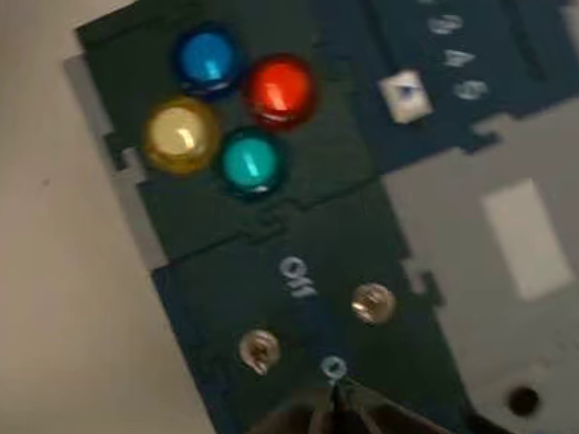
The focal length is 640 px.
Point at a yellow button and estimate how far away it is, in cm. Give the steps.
Location: (181, 133)
Edge pixels: (181, 98), (181, 174)
Span in the image = 174 - 98 = 76 px
Physical span ≈ 3.1 cm
Depth = focal length * physical span / span in the image = 640 * 3.1 / 76 = 26.1 cm
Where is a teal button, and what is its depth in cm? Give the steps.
Location: (252, 154)
Edge pixels: (251, 130), (251, 193)
Span in the image = 193 - 130 = 63 px
Physical span ≈ 2.6 cm
Depth = focal length * physical span / span in the image = 640 * 2.6 / 63 = 26.4 cm
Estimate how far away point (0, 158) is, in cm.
36.6
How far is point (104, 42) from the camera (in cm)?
27.5
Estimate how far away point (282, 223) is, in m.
0.28
